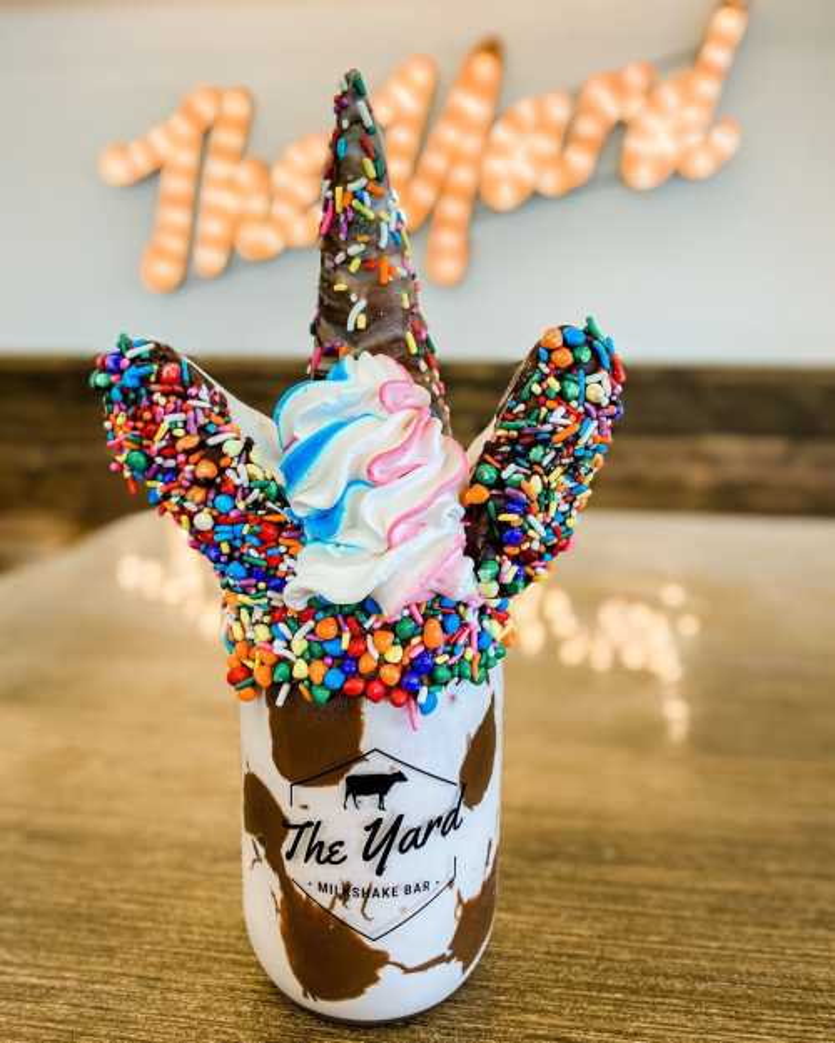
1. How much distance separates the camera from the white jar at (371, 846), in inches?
17.6 in
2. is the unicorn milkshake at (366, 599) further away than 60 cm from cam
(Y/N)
N
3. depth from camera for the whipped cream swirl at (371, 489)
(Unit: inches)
16.8 in
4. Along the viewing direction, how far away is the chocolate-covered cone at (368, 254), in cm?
44.0 cm
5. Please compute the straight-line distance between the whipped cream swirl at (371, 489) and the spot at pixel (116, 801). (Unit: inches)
9.4 in
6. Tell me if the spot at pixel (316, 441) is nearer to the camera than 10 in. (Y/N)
N
